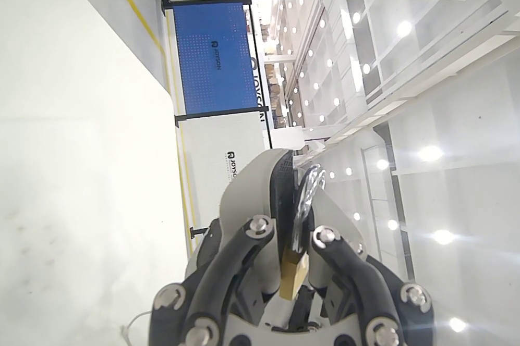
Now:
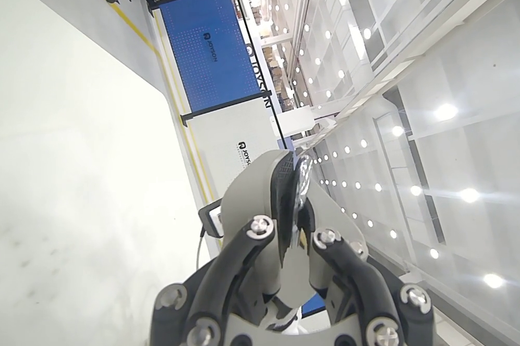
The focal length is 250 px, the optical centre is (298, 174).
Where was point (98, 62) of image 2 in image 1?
[121, 57]
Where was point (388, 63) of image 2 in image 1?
[382, 99]
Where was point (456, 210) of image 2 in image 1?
[429, 250]
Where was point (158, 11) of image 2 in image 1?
[170, 11]
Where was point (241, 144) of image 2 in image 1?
[230, 154]
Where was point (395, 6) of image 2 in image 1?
[396, 48]
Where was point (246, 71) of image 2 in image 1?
[247, 83]
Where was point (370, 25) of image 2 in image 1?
[370, 61]
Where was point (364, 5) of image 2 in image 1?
[367, 42]
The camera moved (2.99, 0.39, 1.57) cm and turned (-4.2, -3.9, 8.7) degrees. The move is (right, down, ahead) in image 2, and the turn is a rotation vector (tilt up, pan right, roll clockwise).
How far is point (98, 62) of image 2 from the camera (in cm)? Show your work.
Same point in image 1: (121, 57)
Lens distortion: too large to triangulate
Depth ≈ 37.3 cm
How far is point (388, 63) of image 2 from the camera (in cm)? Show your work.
Same point in image 1: (382, 99)
Lens distortion: small
Without the rotation = (382, 99) rotated by (4.2, 3.9, -8.7) degrees = (389, 63)
Disparity in x = 389 - 388 = 1 px, too small to triangulate
Depth ≈ 493.9 cm
